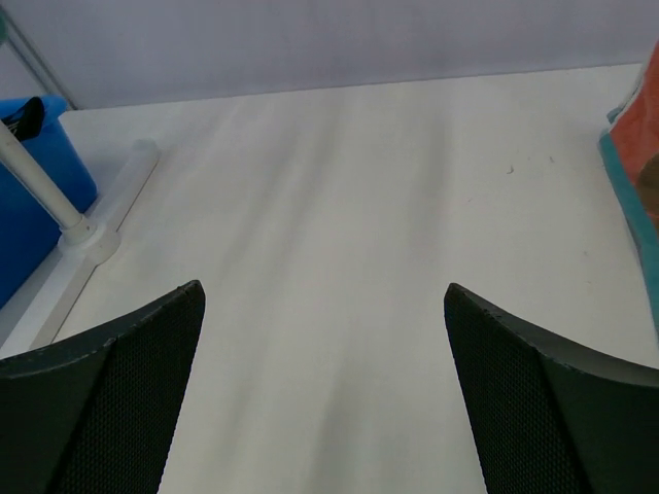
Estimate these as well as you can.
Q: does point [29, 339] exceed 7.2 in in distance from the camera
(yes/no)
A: yes
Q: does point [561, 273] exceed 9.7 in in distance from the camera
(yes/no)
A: yes
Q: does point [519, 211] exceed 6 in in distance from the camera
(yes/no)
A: yes
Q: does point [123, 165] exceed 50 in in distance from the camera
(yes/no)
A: no
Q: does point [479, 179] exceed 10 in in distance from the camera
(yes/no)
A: yes
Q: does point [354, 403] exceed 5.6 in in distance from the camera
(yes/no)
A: yes
